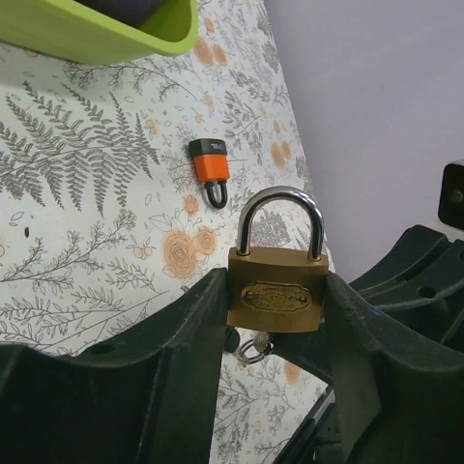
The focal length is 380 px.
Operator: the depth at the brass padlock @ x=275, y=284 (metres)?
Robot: 0.139 m.
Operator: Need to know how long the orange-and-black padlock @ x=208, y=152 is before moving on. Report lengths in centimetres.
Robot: 6.9 cm.
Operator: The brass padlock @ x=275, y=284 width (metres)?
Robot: 0.036 m.
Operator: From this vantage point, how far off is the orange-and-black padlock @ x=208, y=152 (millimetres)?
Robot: 384 mm.
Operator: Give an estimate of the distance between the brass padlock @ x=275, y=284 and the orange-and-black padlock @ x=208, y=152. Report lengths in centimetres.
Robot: 27.4 cm.
